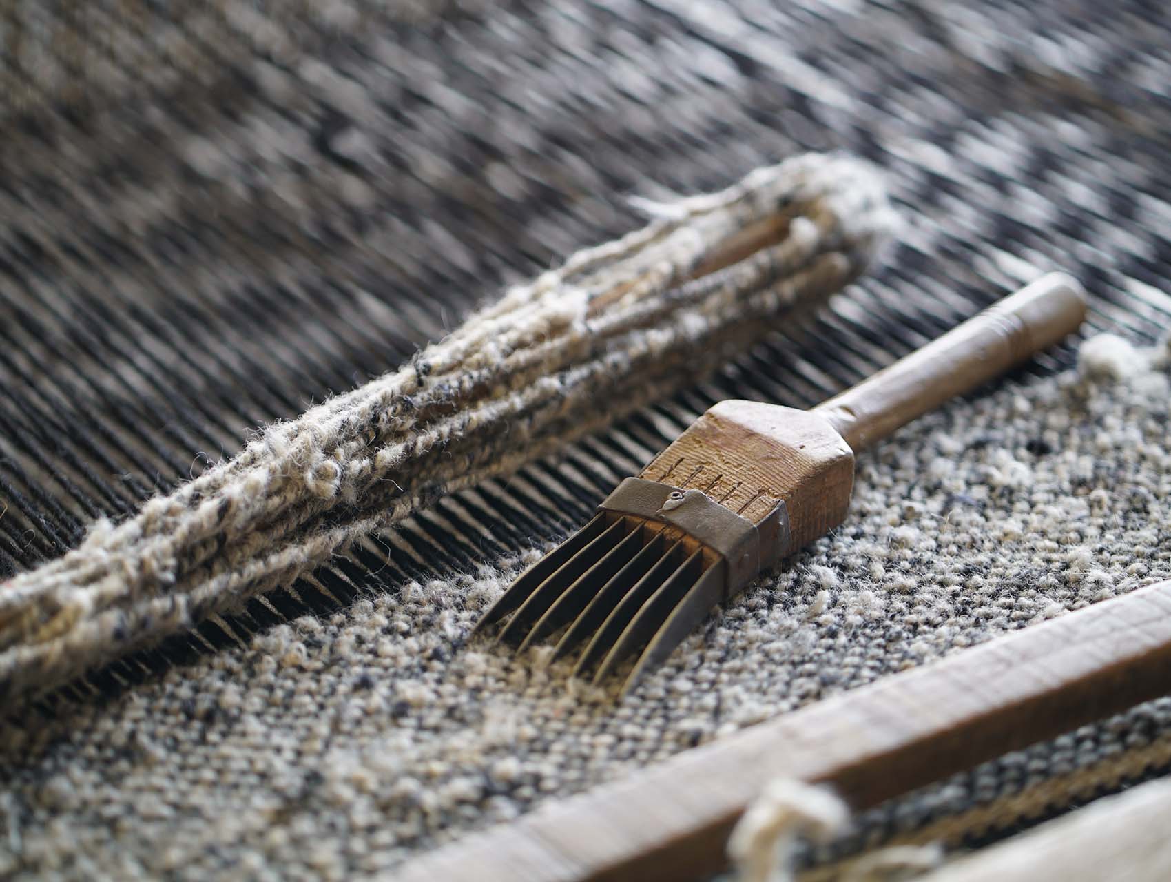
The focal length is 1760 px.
Give me the range from the camera to the metal tine seen at (629, 607). In centimeters, please. About 49.5 cm
For the log: distance between the metal tine seen at (629, 607) and the weaving comb tool seen at (749, 493) (centimeters)? About 5.2 cm
What's the depth to the weaving comb tool seen at (749, 493) (centimeters)? About 51.7 cm
is the camera less than 20 cm away from the metal band on tool seen at (706, 525)
Reply YES or NO. NO
